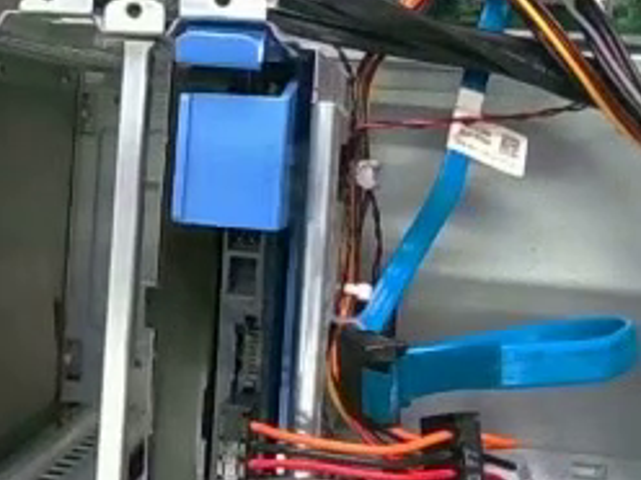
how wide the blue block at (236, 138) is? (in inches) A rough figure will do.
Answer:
1 in
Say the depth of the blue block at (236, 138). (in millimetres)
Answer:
204 mm
